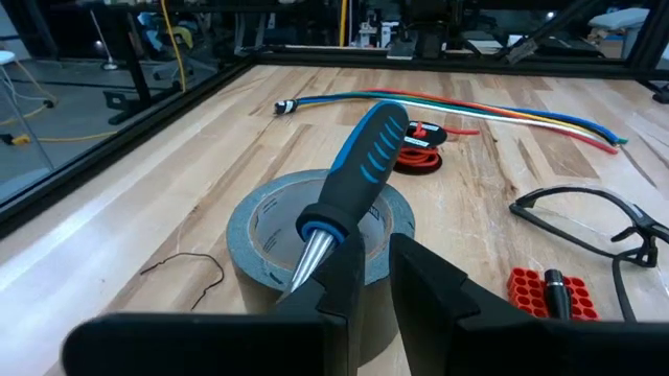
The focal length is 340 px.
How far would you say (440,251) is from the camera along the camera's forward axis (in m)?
0.28

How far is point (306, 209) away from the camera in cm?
17.4

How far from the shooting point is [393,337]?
211mm

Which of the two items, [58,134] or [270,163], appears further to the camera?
[58,134]

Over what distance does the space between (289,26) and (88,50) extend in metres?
2.86

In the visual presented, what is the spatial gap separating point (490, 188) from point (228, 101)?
0.42 metres

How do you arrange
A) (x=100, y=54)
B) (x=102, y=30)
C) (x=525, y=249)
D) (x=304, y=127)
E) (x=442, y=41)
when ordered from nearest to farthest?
(x=525, y=249) < (x=304, y=127) < (x=442, y=41) < (x=102, y=30) < (x=100, y=54)

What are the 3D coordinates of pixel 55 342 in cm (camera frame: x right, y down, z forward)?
(-18.0, 9.6, 21.4)

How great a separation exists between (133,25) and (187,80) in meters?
0.74

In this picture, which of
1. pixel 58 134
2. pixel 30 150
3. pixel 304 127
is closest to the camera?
pixel 304 127

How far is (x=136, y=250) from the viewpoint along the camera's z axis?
280 mm

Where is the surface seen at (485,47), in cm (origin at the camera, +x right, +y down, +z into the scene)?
(31.1, -30.3, 70.7)

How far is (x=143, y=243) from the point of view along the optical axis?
0.28m

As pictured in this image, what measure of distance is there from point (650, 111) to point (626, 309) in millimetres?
431

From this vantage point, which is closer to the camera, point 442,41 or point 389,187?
point 389,187

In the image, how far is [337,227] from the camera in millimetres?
166

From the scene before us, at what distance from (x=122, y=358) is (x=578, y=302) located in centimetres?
25.6

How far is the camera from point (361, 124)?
0.710 feet

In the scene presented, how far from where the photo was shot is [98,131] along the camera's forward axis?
244.2 cm

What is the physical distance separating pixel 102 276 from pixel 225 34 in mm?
3611

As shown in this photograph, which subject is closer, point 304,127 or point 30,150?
point 304,127

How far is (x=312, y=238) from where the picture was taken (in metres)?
0.16

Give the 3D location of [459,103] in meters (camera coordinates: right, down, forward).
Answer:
(0.184, -0.132, 0.509)
